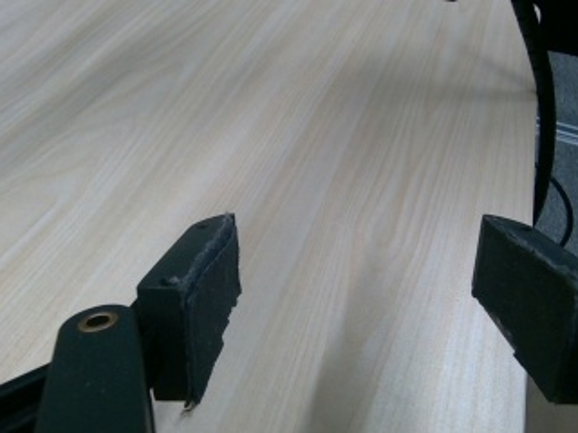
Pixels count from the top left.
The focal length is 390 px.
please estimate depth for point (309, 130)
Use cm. 23.2 centimeters.
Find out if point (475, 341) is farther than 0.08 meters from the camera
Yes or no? Yes.
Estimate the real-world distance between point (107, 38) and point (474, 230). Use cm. 27.8 centimeters.
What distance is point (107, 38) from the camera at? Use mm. 290 millimeters.
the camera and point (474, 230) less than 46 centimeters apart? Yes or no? Yes.
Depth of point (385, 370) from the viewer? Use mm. 152 millimeters.
